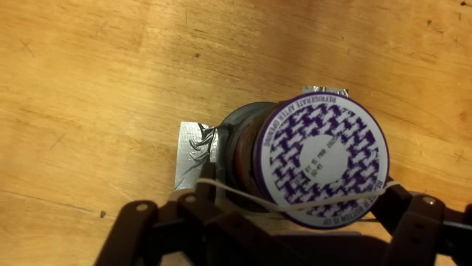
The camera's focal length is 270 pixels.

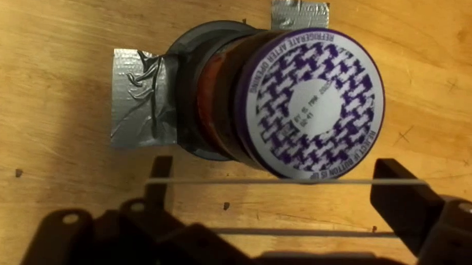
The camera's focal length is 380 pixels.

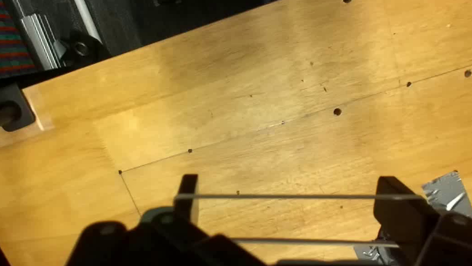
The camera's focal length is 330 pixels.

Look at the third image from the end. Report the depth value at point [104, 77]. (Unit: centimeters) 25
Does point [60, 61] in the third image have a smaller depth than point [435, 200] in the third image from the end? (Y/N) N
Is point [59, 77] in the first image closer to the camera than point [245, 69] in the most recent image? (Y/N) Y
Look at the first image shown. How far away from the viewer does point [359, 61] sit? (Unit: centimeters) 28
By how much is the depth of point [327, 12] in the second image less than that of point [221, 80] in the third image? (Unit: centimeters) 11
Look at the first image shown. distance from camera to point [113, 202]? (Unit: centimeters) 24
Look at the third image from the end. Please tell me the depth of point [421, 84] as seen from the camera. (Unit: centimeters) 29
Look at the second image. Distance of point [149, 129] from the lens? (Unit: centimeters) 27
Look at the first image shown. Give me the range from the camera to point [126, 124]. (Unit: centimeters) 25
